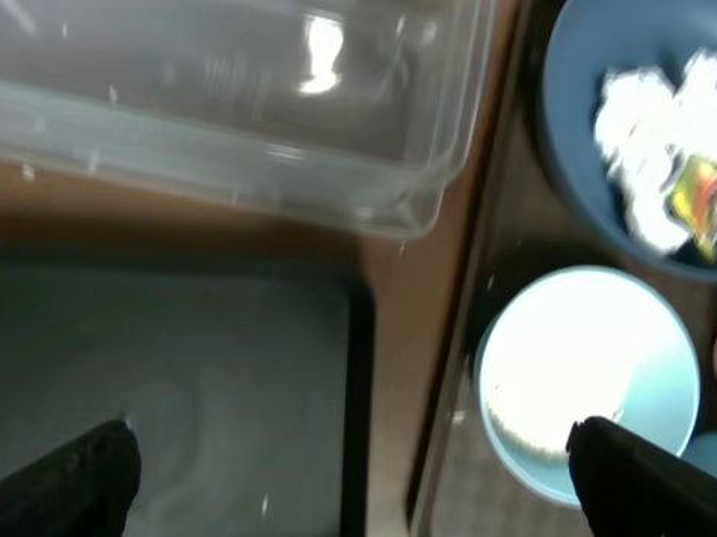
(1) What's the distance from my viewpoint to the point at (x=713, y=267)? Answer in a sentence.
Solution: The range from the camera to the point at (x=713, y=267) is 11.1 inches.
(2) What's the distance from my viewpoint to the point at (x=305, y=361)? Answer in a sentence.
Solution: The range from the camera to the point at (x=305, y=361) is 11.3 inches.
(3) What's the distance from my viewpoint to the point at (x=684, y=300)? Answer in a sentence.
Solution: The range from the camera to the point at (x=684, y=300) is 12.4 inches.
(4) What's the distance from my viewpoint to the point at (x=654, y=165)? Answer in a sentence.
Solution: The range from the camera to the point at (x=654, y=165) is 11.7 inches.
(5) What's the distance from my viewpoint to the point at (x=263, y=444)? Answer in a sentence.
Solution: The range from the camera to the point at (x=263, y=444) is 11.1 inches.
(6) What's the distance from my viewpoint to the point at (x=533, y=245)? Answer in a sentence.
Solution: The range from the camera to the point at (x=533, y=245) is 12.2 inches.
